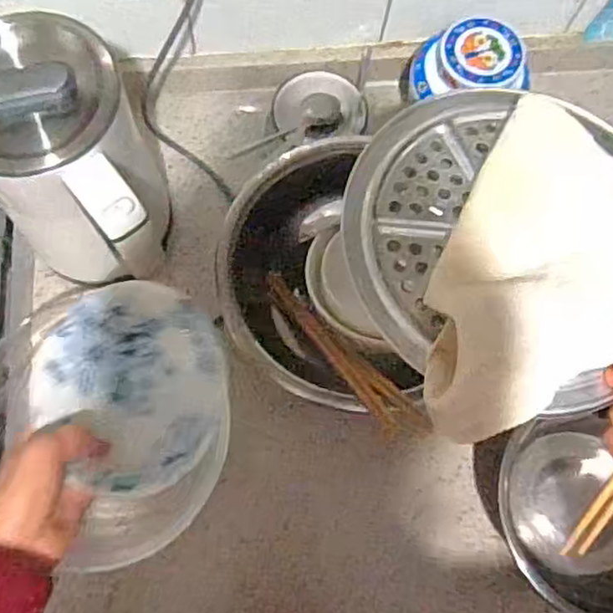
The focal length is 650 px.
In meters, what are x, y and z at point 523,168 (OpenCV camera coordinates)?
(0.141, -0.090, 0.434)

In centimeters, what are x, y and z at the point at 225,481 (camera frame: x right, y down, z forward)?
(-8.0, 17.0, 63.0)

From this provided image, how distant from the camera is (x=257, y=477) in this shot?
632 mm

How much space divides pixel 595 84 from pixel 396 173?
0.457 metres

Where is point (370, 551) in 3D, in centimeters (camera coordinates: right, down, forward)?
(6.0, 23.1, 61.8)

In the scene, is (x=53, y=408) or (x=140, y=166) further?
(x=140, y=166)

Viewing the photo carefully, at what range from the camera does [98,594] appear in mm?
574

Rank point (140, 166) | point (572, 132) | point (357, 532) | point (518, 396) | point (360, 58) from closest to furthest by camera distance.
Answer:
point (518, 396) < point (572, 132) < point (140, 166) < point (357, 532) < point (360, 58)

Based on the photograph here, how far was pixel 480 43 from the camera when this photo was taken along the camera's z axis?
624mm

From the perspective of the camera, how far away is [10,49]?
0.444 m

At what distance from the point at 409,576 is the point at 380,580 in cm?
2.6

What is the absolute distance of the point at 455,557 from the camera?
0.610 meters

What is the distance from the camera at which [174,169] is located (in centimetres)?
71.2

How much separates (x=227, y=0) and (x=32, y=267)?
1.103 feet

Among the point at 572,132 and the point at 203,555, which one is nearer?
the point at 572,132

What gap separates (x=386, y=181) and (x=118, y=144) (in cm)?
22.2

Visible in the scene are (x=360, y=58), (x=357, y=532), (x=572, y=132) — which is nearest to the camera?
(x=572, y=132)

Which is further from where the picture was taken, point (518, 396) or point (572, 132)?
point (572, 132)

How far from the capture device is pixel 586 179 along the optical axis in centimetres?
43.0

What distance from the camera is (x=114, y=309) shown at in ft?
1.448

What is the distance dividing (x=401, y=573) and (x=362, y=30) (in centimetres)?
54.8

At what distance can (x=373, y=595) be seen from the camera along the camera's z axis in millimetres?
605

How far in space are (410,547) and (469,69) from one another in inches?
17.78
